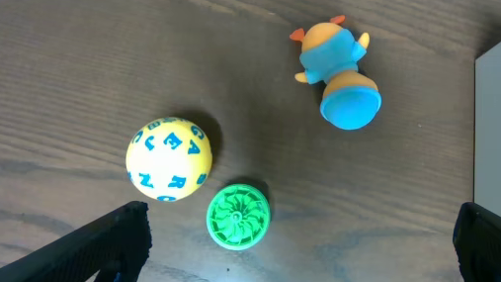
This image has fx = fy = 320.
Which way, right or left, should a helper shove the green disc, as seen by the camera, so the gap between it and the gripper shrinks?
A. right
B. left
A
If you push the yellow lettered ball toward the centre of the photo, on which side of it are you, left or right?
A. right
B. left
B
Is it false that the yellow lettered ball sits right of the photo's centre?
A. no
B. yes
B
